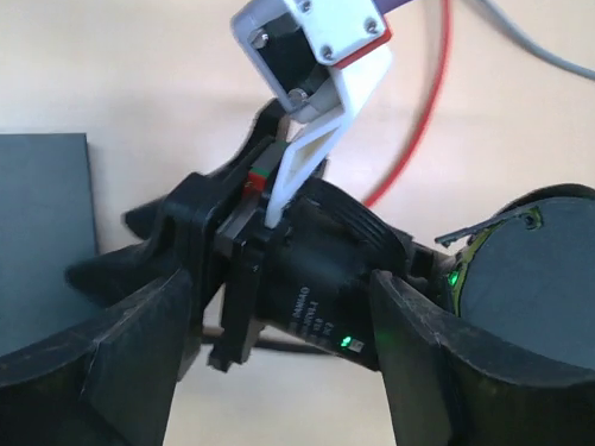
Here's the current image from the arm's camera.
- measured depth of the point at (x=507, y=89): 386 mm.
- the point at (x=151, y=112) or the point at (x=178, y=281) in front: The point at (x=178, y=281).
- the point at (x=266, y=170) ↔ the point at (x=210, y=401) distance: 178 mm.
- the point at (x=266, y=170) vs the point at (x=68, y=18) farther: The point at (x=68, y=18).
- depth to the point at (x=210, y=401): 281 mm.
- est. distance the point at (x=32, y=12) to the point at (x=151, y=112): 77 mm.
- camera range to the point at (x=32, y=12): 245 mm.
